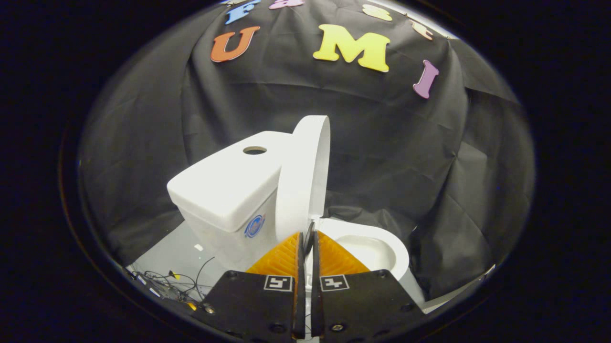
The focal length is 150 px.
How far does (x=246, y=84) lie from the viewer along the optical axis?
70.7 cm

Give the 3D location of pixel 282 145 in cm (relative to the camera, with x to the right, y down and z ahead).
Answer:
(-6.5, -7.8, 35.5)

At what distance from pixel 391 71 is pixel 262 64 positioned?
0.73 m

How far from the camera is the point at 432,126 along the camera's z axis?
691 mm

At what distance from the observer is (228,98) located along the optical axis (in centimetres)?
76.3

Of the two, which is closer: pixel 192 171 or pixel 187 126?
pixel 192 171

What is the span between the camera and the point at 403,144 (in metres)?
0.82

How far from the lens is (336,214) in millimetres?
1221

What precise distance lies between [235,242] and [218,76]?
1089 mm

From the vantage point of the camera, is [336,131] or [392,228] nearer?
[336,131]

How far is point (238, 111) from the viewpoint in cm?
82.0

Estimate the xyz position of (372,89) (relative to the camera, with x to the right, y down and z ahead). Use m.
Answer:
(0.341, -0.525, 0.663)

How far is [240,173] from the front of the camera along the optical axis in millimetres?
206

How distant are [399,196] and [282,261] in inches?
46.20

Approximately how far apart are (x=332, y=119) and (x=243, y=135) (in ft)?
1.90

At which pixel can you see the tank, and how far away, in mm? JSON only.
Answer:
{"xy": [229, 185], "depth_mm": 174}

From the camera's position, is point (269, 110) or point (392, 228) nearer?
point (269, 110)

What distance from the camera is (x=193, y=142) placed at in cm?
87.0
